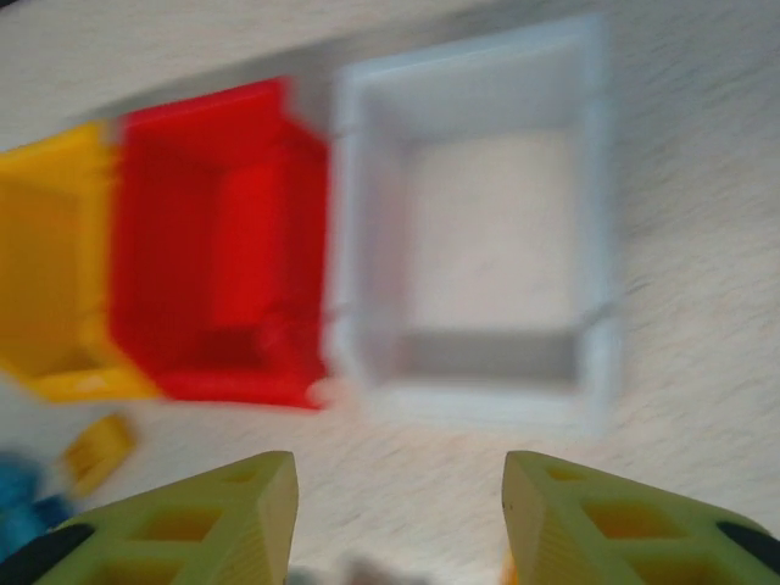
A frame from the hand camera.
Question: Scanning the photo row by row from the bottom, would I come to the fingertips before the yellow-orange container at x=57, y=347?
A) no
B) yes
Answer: B

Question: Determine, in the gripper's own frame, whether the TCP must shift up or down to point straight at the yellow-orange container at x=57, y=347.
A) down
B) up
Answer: A

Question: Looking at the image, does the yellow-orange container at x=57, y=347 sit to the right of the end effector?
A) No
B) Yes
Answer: A

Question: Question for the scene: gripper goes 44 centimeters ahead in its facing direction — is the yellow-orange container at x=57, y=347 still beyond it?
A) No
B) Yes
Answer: A

